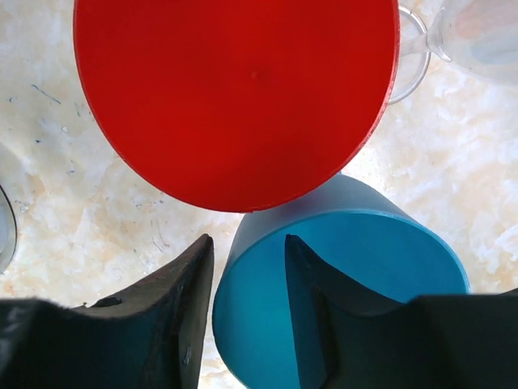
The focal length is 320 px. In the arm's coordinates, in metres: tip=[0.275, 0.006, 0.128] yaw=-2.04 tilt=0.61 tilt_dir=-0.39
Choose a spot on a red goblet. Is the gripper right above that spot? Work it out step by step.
Red goblet: at (235, 89)
Spot straight below the gripper: (259, 185)
Gap right in the picture ≈ -0.002 m
Gap up in the picture ≈ 0.064 m
Picture right, in the arm's axes = (cos(yaw), sin(yaw)) = (cos(-2.04), sin(-2.04)) = (-0.452, -0.892)
Picture up, in the arm's axes = (-sin(yaw), cos(yaw)) = (0.892, -0.452)
Move = gap right × picture right + gap up × picture up = -0.002 × (-0.452, -0.892) + 0.064 × (0.892, -0.452) = (0.058, -0.027) m
Goal = tip + move = (0.275, 0.006) + (0.058, -0.027) = (0.333, -0.021) m
Distance to move = √(0.058² + (-0.027)²) = 0.064 m
Lined up (within 0.02 m)? 0.064 ≥ 0.02, so no
